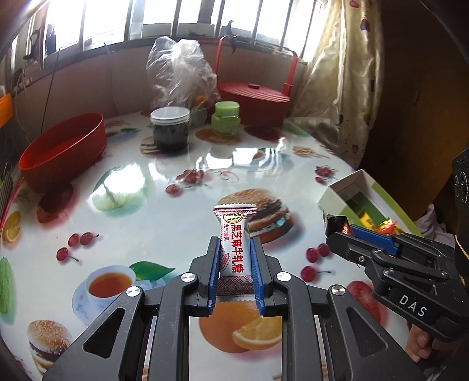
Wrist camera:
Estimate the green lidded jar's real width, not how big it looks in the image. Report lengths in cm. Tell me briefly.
About 5.8 cm across.

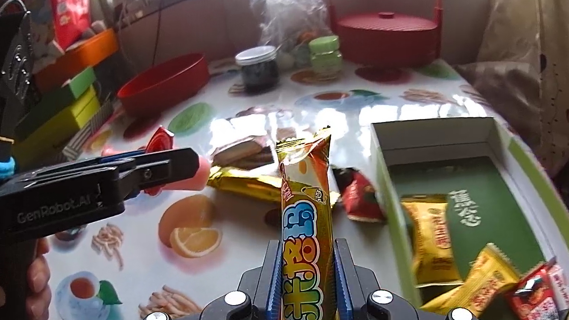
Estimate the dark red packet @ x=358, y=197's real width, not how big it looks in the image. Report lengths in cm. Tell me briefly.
About 2.8 cm across.

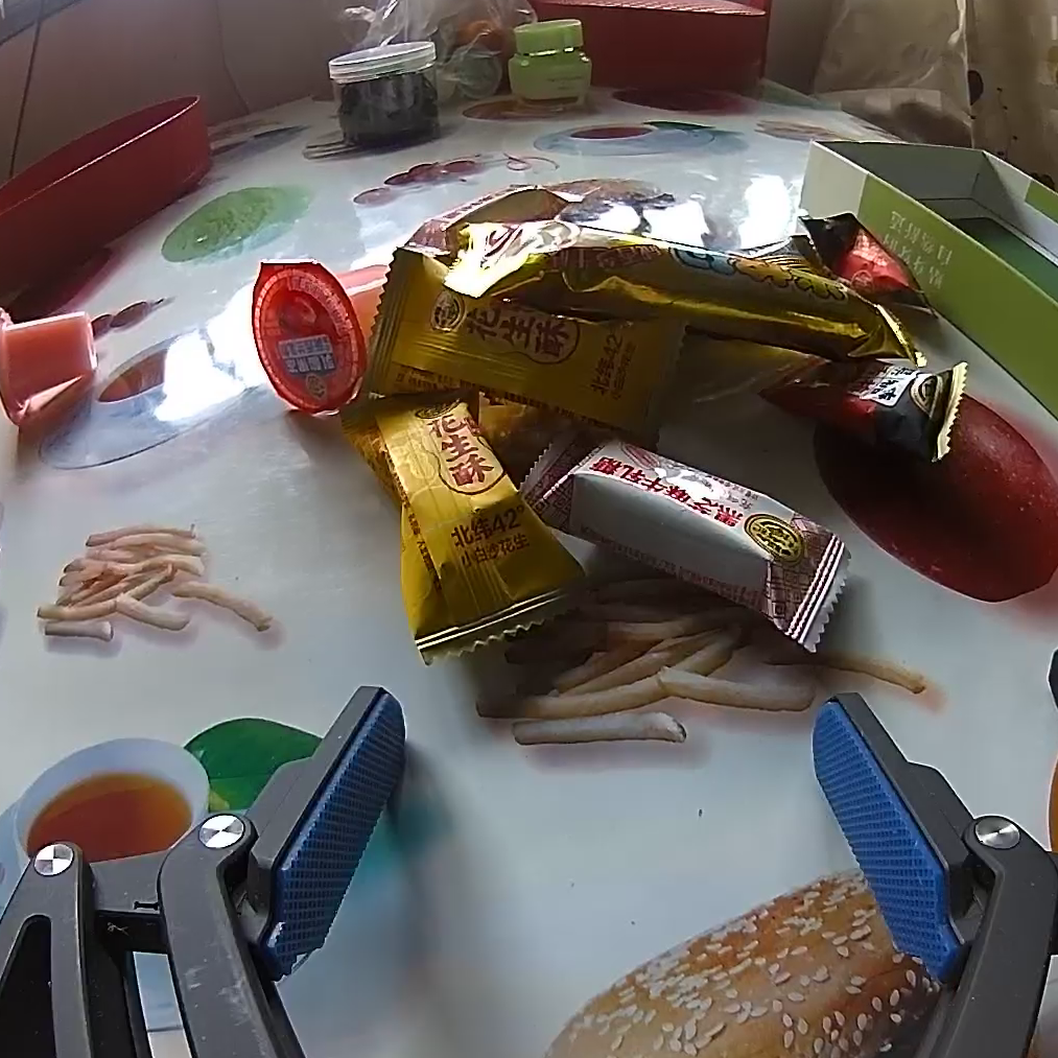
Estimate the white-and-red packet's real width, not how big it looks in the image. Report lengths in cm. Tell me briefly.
About 2.4 cm across.

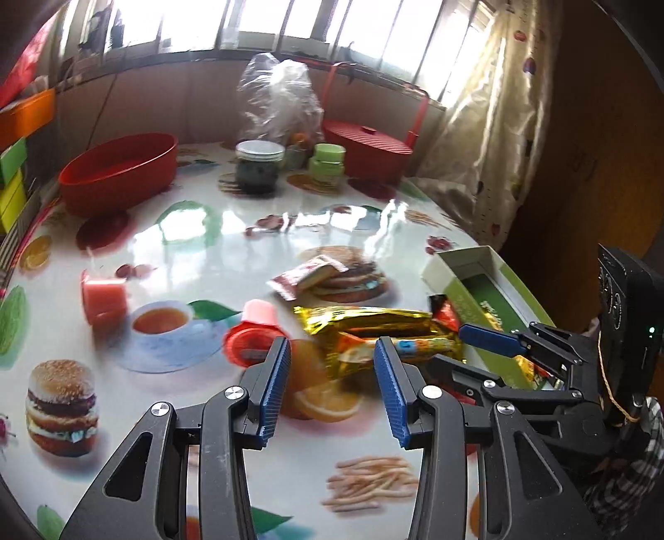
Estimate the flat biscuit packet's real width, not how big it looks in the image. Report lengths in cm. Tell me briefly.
About 2.3 cm across.

